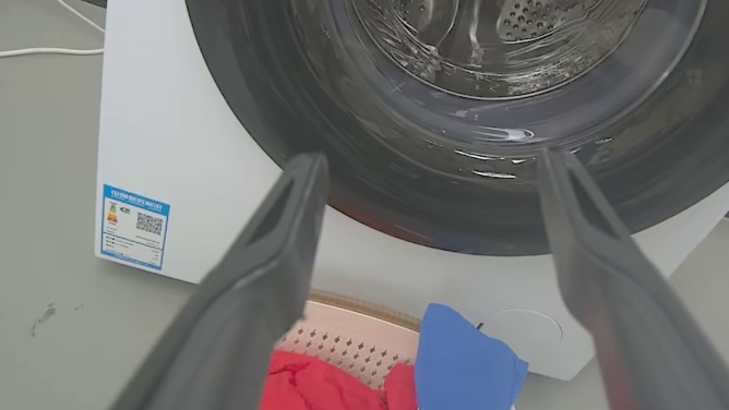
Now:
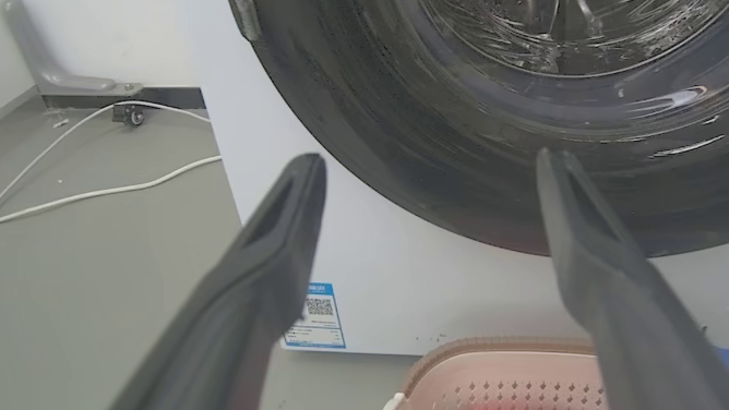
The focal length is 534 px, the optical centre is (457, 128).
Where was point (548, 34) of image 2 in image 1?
[435, 47]
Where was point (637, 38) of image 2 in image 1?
[506, 77]
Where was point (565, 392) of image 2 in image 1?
[355, 348]
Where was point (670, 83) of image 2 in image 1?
[512, 121]
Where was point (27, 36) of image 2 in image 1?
out of view
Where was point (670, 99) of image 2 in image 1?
[506, 133]
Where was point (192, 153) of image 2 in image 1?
[42, 37]
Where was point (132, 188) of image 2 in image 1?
out of view
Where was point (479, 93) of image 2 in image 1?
[364, 77]
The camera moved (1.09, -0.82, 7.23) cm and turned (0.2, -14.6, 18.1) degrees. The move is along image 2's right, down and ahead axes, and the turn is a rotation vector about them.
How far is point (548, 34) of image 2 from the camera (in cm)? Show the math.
Match in image 1: (435, 47)
Lens distortion: small
Without the rotation = (435, 47) rotated by (-0.2, 14.6, -18.1) degrees = (546, 37)
Disparity in y = 37 - 34 = 3 px, too small to triangulate
Depth: about 42.6 cm
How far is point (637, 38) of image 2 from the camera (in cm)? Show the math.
Match in image 1: (506, 77)
Lens distortion: small
Without the rotation = (506, 77) rotated by (-0.2, 14.6, -18.1) degrees = (628, 41)
Disparity in x = 628 - 637 = -9 px, too small to triangulate
Depth: about 42.6 cm
